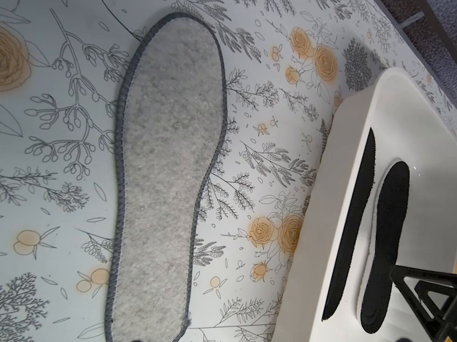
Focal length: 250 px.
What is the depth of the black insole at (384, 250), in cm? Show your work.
Physical span ≈ 22.9 cm
Edge pixels: (372, 333), (398, 162)
Span in the image = √((398 - 372)² + (333 - 162)²) = 173 px
Depth = focal length · physical span / span in the image = 250 · 22.9 / 173 = 33.1 cm
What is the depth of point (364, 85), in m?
0.344
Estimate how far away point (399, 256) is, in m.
0.399
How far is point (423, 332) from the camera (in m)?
0.346
